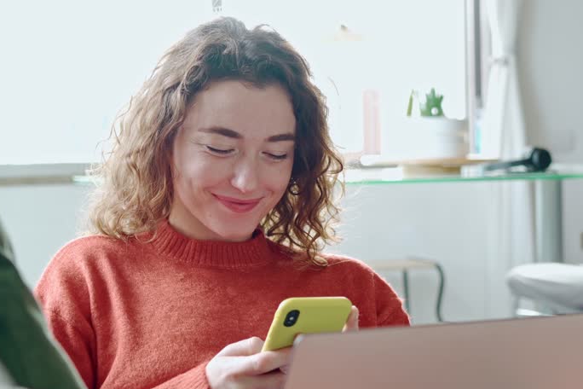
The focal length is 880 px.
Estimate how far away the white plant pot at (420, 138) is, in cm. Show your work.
Edges: (382, 138), (468, 138)
True size ≈ 23.9 cm
Size in pixels = 468 - 382 = 86 px
Depth = focal length × true size / size in pixels = 880 × 23.9 / 86 = 244.6 cm
